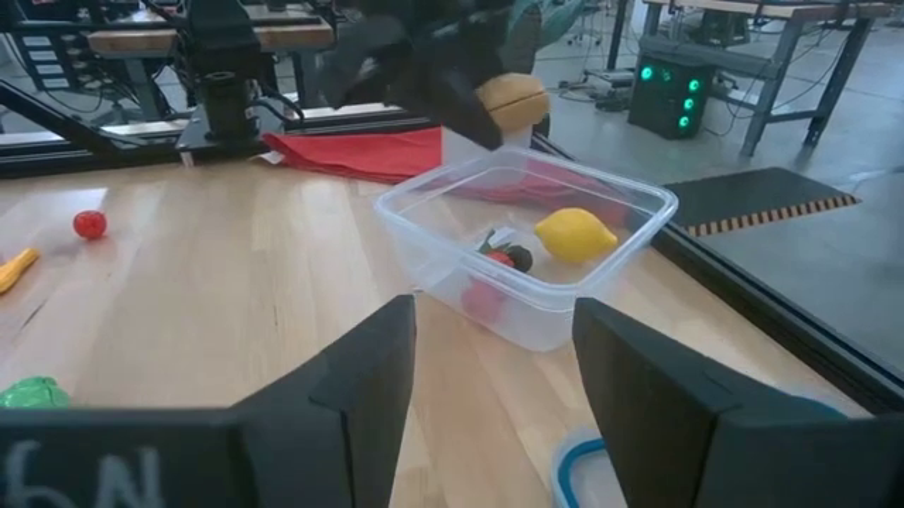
the yellow lemon located at x=572, y=233 camera depth ... 359 mm.
the yellow lemon located at x=572, y=233 left-right relation to gripper ... Right.
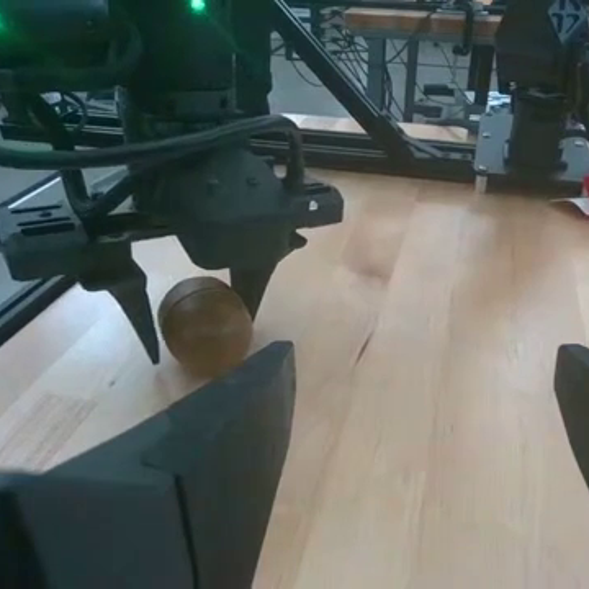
the fruit camera depth ... 301 mm.
the fruit left-right relation to gripper ... Left.
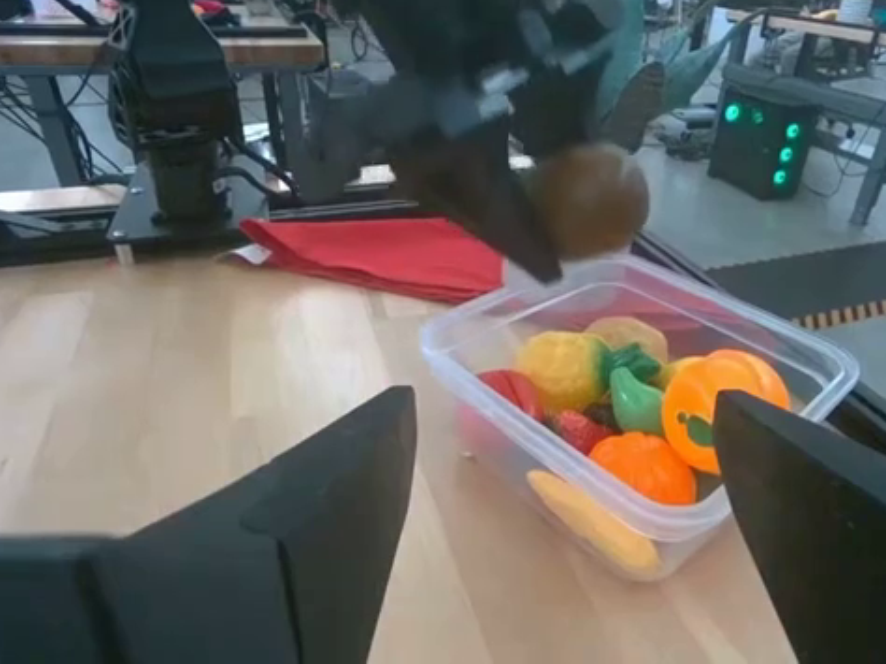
the tupperware located at x=789, y=356 camera depth ... 331 mm.
the tupperware located at x=789, y=356 left-right relation to gripper ... Right.
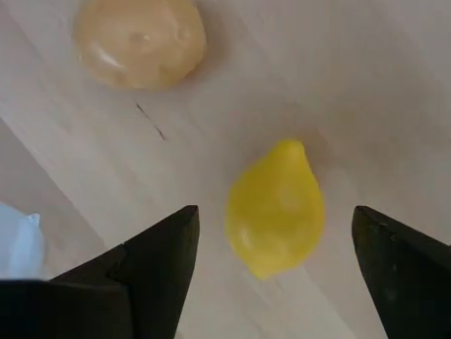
the beige potato camera depth ... 115 mm.
the beige potato left-right relation to gripper ... Left.
